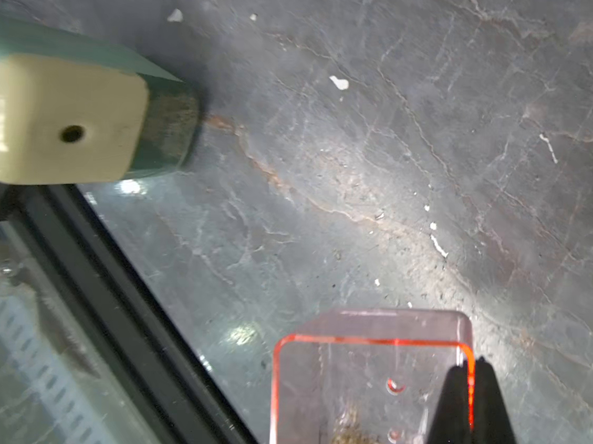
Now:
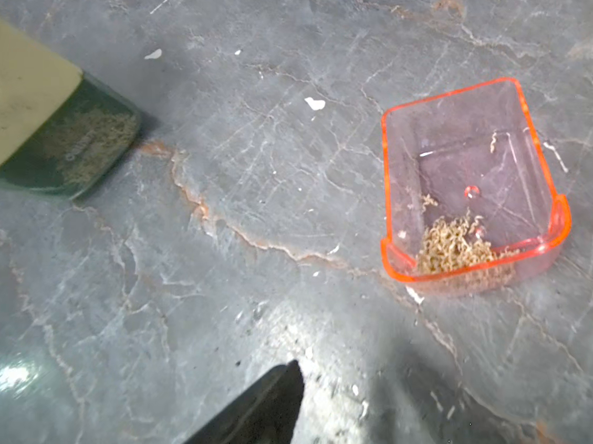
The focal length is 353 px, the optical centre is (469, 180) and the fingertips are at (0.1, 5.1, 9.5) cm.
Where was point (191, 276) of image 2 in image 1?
[285, 229]
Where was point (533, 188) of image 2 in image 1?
[529, 175]
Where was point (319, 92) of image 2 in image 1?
[340, 69]
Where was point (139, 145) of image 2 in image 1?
[204, 118]
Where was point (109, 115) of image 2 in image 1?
[172, 97]
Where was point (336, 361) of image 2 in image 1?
[396, 288]
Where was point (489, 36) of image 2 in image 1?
[495, 8]
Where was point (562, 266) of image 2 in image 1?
[545, 238]
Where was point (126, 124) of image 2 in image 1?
[189, 104]
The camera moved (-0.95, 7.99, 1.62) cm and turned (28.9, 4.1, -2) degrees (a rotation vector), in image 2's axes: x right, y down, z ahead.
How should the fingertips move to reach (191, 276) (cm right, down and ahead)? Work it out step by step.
In image 1: (285, 229)
Lens distortion: small
Corrected for the turn = (285, 229) rotated by (-28.9, -4.1, 2) degrees = (196, 443)
Parallax in y = 443 - 276 = 167 px
Pixels from centre = 443 - 180 = 263 px
Depth = (focal length × move down - pixels from centre × move ahead) / parallax = (353 × 7.99 - 263 × 1.62) / 167 = (2820.47 - 426.06) / 167 = 2394.41 / 167 = 14.3 cm
Right of the camera ≈ -11.3 cm
Down from the camera ≈ 3.6 cm
Offset = (right, down, depth) - fingertips = (-11.3, 3.6, 14.3) - (0.1, 5.1, 9.5) = (-11.4, -1.5, 4.8) cm
Is that point where the fingertips would close? no
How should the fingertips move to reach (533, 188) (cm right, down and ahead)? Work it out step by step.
In image 1: (529, 175)
Lens distortion: small
Corrected for the turn = (529, 175) rotated by (-28.9, -4.1, 2) degrees = (506, 370)
Parallax in y = 370 - 188 = 182 px
Pixels from centre = 370 - 180 = 190 px
Depth = (focal length × move down - pixels from centre × move ahead) / parallax = (353 × 7.99 - 190 × 1.62) / 182 = (2820.47 - 307.8) / 182 = 2512.67 / 182 = 13.8 cm
Right of the camera = (x - centre x) × depth / focal length = (533 - 469) × 13.8 / 353 = 2.5 cm
Down from the camera = (y - centre y) × depth / focal length = (188 - 180) × 13.8 / 353 = 0.3 cm
Offset = (right, down, depth) - fingertips = (2.5, 0.3, 13.8) - (0.1, 5.1, 9.5) = (2.4, -4.8, 4.3) cm
Is that point where the fingertips would close? no
